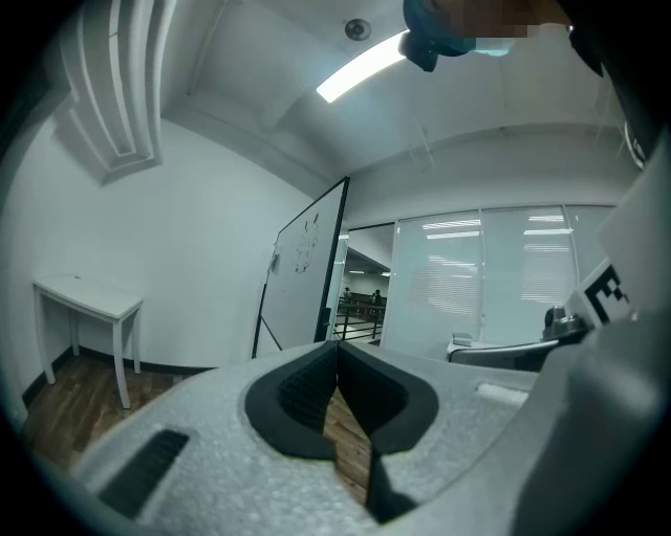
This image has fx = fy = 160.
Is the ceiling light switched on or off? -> Switched on
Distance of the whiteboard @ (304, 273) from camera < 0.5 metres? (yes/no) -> No.
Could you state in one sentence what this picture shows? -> The picture shows a fisheye view of a white-walled indoor room, with a grey and black device in the foreground and a framed board and a small table behind it.
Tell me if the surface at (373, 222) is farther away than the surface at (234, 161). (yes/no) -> Yes.
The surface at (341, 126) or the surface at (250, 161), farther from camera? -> I'd go with the surface at (341, 126).
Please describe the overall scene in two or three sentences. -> The wide-angle view shows a room with white walls, glass panels and a bright ceiling light. A small white table stands on wood-look flooring to the left, and a board with a dark frame stands near the middle. In the foreground is a light grey surface with black padded parts around a gap.
